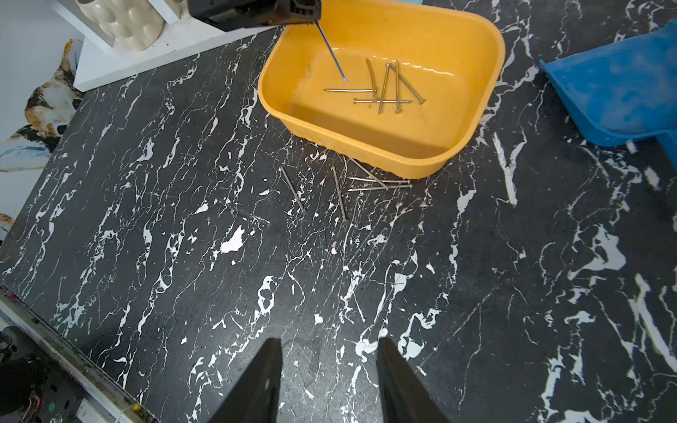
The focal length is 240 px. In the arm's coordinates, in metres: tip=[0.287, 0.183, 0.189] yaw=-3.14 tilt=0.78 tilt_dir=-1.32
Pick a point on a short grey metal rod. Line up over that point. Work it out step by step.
Short grey metal rod: pixel (344, 80)
Going straight down, the gripper lands at: (368, 312)
Gap right in the picture ≈ -0.022 m
Gap up in the picture ≈ 0.284 m
Picture right, in the arm's axes = (cos(yaw), sin(yaw)) = (cos(-3.14), sin(-3.14)) = (-1.000, -0.002)
Picture up, in the arm's axes = (-sin(yaw), cos(yaw)) = (0.002, -1.000)
Move = gap right · picture right + gap up · picture up = -0.022 · (-1.000, -0.002) + 0.284 · (0.002, -1.000) = (0.023, -0.284) m
Target = tip + move = (0.287, 0.183) + (0.023, -0.284) = (0.310, -0.101) m
Distance to move = √(0.023² + (-0.284)²) = 0.285 m
Already lined up (within 0.02 m)? 0.285 ≥ 0.02, so no
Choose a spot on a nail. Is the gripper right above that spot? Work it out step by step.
Nail: pixel (280, 166)
Going straight down, the gripper lands at: (368, 312)
Gap right in the picture ≈ -0.114 m
Gap up in the picture ≈ 0.174 m
Picture right, in the arm's axes = (cos(yaw), sin(yaw)) = (cos(-3.14), sin(-3.14)) = (-1.000, -0.002)
Picture up, in the arm's axes = (-sin(yaw), cos(yaw)) = (0.002, -1.000)
Move = gap right · picture right + gap up · picture up = -0.114 · (-1.000, -0.002) + 0.174 · (0.002, -1.000) = (0.114, -0.174) m
Target = tip + move = (0.287, 0.183) + (0.114, -0.174) = (0.401, 0.009) m
Distance to move = √(0.114² + (-0.174)²) = 0.208 m
Lined up (within 0.02 m)? 0.208 ≥ 0.02, so no
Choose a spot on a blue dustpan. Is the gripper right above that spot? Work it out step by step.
Blue dustpan: pixel (607, 84)
Going straight down, the gripper lands at: (368, 312)
Gap right in the picture ≈ 0.258 m
Gap up in the picture ≈ 0.216 m
Picture right, in the arm's axes = (cos(yaw), sin(yaw)) = (cos(-3.14), sin(-3.14)) = (-1.000, -0.002)
Picture up, in the arm's axes = (-sin(yaw), cos(yaw)) = (0.002, -1.000)
Move = gap right · picture right + gap up · picture up = 0.258 · (-1.000, -0.002) + 0.216 · (0.002, -1.000) = (-0.258, -0.217) m
Target = tip + move = (0.287, 0.183) + (-0.258, -0.217) = (0.029, -0.034) m
Distance to move = √((-0.258)² + (-0.217)²) = 0.337 m
Lined up (within 0.02 m)? 0.337 ≥ 0.02, so no
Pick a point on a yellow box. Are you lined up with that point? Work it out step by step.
Yellow box: pixel (447, 46)
Going straight down, the gripper lands at: (368, 312)
Gap right in the picture ≈ 0.104 m
Gap up in the picture ≈ 0.270 m
Picture right, in the arm's axes = (cos(yaw), sin(yaw)) = (cos(-3.14), sin(-3.14)) = (-1.000, -0.002)
Picture up, in the arm's axes = (-sin(yaw), cos(yaw)) = (0.002, -1.000)
Move = gap right · picture right + gap up · picture up = 0.104 · (-1.000, -0.002) + 0.270 · (0.002, -1.000) = (-0.103, -0.270) m
Target = tip + move = (0.287, 0.183) + (-0.103, -0.270) = (0.184, -0.087) m
Distance to move = √((-0.103)² + (-0.270)²) = 0.289 m
Lined up (within 0.02 m)? 0.289 ≥ 0.02, so no
